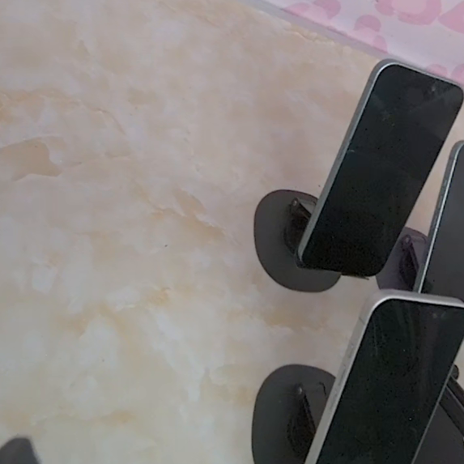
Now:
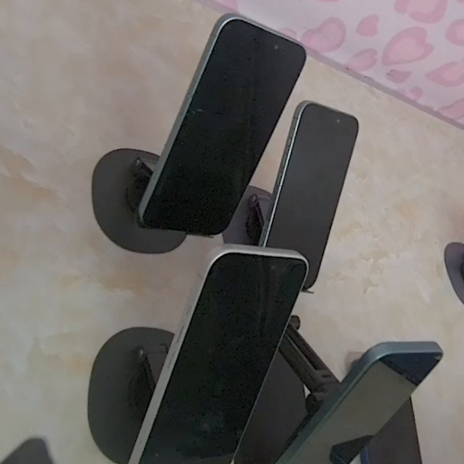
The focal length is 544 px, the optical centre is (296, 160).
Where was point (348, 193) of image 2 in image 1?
out of view
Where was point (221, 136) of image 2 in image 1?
[377, 179]
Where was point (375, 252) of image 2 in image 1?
out of view
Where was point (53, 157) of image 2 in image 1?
[221, 198]
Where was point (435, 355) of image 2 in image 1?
out of view
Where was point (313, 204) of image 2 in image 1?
out of view
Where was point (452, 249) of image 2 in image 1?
out of view
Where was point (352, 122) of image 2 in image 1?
out of view
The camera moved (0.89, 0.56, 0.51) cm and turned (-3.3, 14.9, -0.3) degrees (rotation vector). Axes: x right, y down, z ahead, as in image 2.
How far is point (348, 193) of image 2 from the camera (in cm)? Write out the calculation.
Match in image 1: out of view, so can't triangulate
Depth by eye ≈ 60.9 cm
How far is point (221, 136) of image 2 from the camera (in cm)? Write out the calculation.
Match in image 1: (377, 179)
Lens distortion: small
Corrected for the turn = (377, 179) rotated by (3.3, -14.9, 0.3) degrees = (235, 148)
Shift in x = 235 - 221 = 14 px
Pixels from centre = 235 - 296 = -61 px
Depth = (focal length · move right - pixels from centre · move ahead) / shift = (544 · 0.89 - (-61) · 0.51) / 14 = (484.16 - (-31.11)) / 14 = 515.27 / 14 = 36.8 cm
